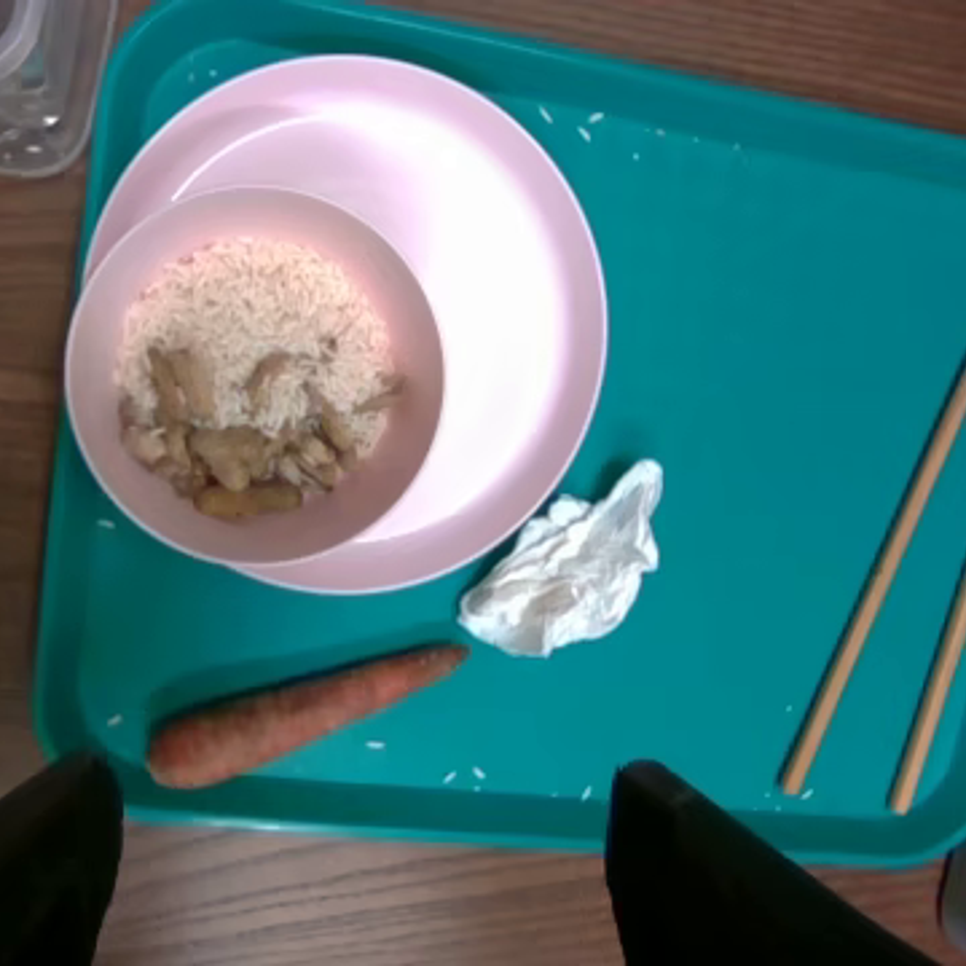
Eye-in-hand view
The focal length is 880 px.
Q: What's the fingertip-to-target distance if the target is the carrot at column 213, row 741 (meters)? Format: JSON
A: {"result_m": 0.240}
Q: Could you tell me the side and height adjustment to line the gripper up with the wide pale pink bowl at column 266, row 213 (meters)? Format: JSON Positive means right and up.
A: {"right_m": -0.033, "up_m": 0.027}
Q: Would you say the white tissue is left or right of the gripper? Format: JSON
A: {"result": "right"}
Q: 0.4 metres forward along the gripper axis — would that still leave it short of the wide pale pink bowl? Format: JSON
A: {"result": false}
